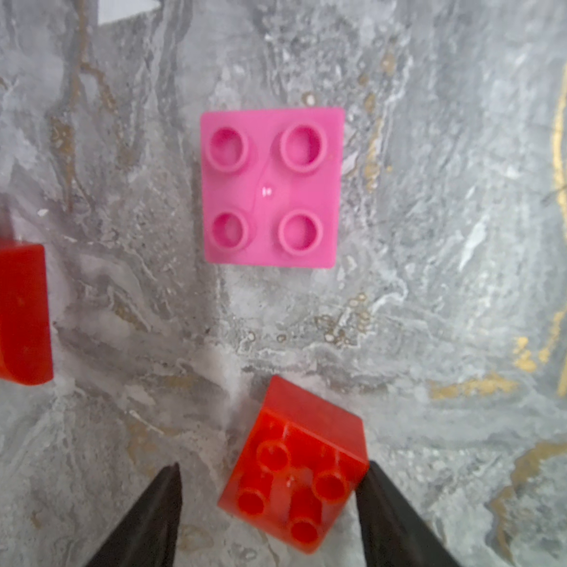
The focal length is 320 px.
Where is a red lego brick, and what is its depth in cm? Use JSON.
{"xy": [301, 466], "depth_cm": 8.5}
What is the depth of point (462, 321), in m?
0.088
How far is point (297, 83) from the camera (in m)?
0.082
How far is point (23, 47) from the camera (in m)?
0.093
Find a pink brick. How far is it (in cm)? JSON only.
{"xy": [269, 152], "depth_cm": 6.9}
